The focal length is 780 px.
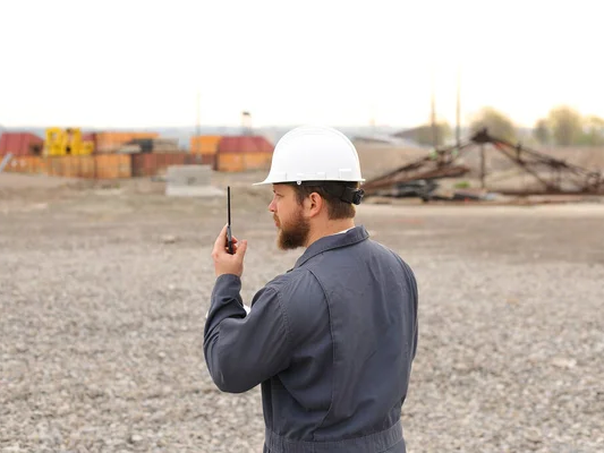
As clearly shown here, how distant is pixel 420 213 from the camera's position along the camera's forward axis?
23319 mm

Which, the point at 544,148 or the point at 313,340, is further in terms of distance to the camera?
the point at 544,148

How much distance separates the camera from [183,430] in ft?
18.9

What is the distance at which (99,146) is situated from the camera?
51.0 meters

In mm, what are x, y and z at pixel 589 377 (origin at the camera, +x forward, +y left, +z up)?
(7198, -2651, -1394)

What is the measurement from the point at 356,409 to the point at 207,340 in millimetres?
509

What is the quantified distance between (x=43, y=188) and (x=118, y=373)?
26646mm

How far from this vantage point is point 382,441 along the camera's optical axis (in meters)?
2.49

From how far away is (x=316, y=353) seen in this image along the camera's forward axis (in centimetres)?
233

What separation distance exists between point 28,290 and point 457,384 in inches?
254

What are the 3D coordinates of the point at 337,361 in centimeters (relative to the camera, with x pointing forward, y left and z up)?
(236, -11, -41)

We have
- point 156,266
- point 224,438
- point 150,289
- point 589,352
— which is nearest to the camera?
point 224,438

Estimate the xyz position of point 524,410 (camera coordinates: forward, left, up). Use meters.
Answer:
(6.38, -1.82, -1.51)

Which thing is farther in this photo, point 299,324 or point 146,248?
point 146,248

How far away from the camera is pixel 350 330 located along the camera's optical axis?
7.74 ft

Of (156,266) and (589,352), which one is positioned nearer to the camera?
(589,352)

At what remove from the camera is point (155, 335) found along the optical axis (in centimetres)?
841

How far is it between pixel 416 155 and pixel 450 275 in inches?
2321

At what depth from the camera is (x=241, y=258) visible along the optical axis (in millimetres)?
2456

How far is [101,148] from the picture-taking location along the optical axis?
165 feet

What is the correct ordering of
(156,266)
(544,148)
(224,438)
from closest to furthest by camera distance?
(224,438)
(156,266)
(544,148)

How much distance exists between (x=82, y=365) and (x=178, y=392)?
121cm

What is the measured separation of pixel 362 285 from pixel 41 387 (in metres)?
4.98
